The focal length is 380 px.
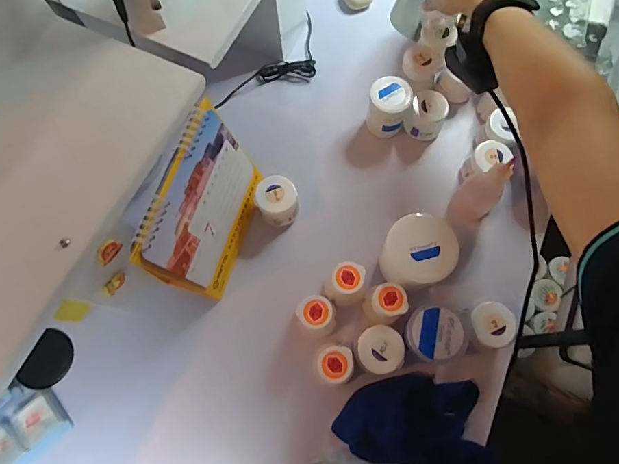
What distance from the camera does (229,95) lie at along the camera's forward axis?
569 mm

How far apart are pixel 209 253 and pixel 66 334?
0.706 feet

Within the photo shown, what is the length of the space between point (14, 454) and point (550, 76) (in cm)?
65.2

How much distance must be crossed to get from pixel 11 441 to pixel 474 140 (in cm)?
67.8

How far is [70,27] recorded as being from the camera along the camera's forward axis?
426 millimetres

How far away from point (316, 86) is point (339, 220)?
0.708 ft

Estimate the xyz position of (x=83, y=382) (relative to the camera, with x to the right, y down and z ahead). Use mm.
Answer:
(-272, 182, 479)

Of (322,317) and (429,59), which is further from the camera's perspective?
(429,59)

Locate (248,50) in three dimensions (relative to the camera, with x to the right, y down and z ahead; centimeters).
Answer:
(-8.7, -26.5, 56.5)

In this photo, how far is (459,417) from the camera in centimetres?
42.5

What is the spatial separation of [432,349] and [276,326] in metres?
0.206

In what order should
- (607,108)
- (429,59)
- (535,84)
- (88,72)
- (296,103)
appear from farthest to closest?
(296,103) → (429,59) → (88,72) → (535,84) → (607,108)

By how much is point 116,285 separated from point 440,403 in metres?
0.376

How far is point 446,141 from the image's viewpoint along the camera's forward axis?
558 millimetres

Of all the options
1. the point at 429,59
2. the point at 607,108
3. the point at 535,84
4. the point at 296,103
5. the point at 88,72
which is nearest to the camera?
the point at 607,108

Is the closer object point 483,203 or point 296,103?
point 483,203

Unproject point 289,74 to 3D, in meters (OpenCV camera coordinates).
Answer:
(-0.028, -0.239, 0.584)

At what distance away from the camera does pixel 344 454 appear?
0.434 m

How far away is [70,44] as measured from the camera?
431 millimetres

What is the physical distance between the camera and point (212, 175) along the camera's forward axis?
406 mm

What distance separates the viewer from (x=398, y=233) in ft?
1.451

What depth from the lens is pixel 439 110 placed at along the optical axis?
0.510 meters

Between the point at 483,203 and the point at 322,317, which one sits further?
the point at 483,203
